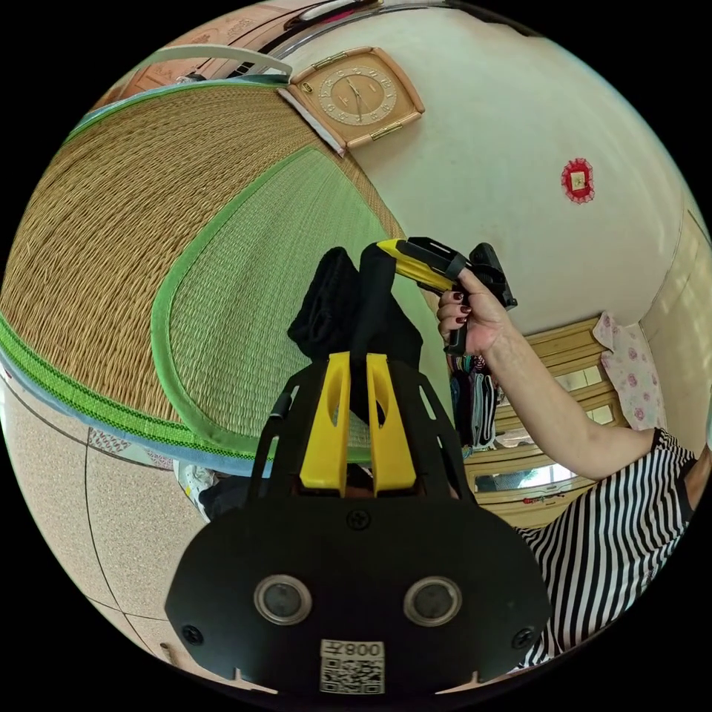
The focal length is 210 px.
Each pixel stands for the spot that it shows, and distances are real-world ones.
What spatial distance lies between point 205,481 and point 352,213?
3.266ft

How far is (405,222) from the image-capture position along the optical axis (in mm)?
1072

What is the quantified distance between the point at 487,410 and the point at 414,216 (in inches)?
50.78

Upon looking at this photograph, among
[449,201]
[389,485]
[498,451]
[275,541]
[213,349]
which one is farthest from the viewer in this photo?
[498,451]

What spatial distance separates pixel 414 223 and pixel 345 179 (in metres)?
0.630

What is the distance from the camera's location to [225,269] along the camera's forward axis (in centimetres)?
19.8

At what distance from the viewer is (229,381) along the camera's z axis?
0.609ft

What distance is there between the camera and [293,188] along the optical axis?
0.333m

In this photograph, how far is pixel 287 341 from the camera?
0.874 feet

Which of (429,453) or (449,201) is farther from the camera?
(449,201)

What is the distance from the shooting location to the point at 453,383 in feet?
4.432

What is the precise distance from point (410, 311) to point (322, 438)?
851mm

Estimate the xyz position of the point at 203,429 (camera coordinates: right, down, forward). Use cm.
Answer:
(-13.7, 5.7, 14.7)

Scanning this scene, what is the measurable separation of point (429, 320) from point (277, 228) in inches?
39.85

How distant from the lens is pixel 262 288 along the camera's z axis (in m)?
0.244

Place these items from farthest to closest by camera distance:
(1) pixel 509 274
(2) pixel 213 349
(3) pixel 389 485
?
(1) pixel 509 274, (2) pixel 213 349, (3) pixel 389 485

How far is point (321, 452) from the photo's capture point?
0.233 ft

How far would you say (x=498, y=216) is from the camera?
0.892 m

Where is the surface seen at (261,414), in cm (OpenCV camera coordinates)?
(-10.8, 5.5, 20.9)

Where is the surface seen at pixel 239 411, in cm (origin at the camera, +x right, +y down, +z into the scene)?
(-12.2, 4.8, 18.8)

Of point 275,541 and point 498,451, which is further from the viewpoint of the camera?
point 498,451

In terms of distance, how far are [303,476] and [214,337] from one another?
0.181 metres

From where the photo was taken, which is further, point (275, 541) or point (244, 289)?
point (244, 289)
